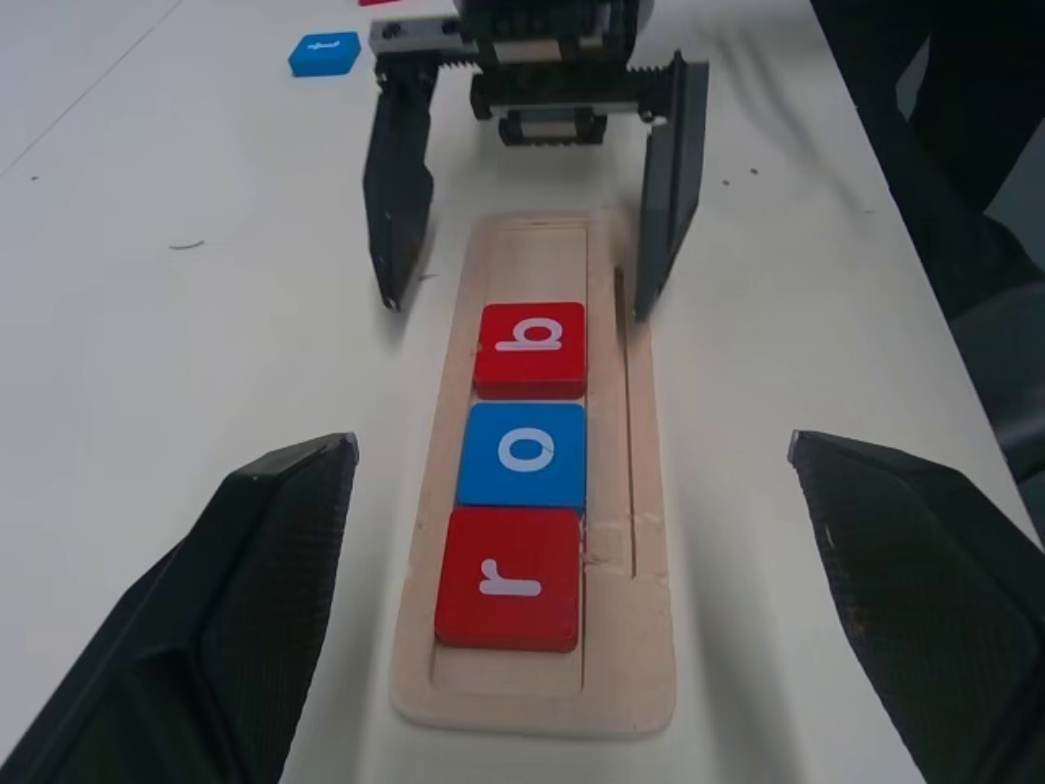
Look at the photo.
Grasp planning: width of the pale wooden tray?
I'd estimate 0.064 metres.
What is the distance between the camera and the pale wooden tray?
About 0.142 metres from the camera.
